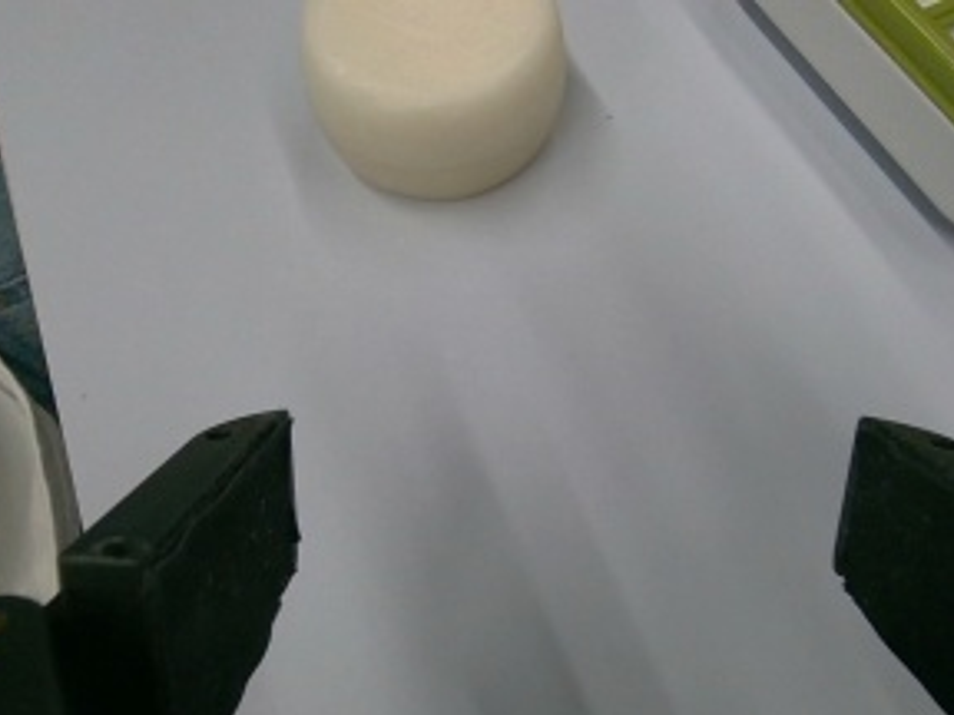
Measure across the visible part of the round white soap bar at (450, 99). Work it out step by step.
Physical size ≈ 5.9 cm
Opposite edges: (313, 99), (558, 99)
Apparent size = 558 - 313 = 245 px
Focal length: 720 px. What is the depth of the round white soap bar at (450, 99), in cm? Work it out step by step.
Depth = focal length · physical size / apparent size = 720 · 5.9 / 245 = 17.3 cm
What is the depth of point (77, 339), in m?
0.178
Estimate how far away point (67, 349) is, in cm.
17.7
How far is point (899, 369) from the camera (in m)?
0.169
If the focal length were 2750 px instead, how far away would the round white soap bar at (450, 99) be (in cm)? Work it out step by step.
Depth = focal length · physical size / apparent size = 2750 · 5.9 / 245 = 66.2 cm
